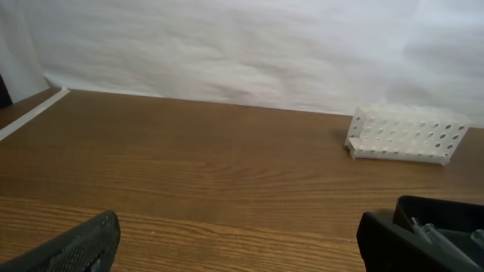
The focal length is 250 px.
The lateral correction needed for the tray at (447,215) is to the right.
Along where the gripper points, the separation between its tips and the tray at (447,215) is 186 millimeters.
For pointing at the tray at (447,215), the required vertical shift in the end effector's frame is down.
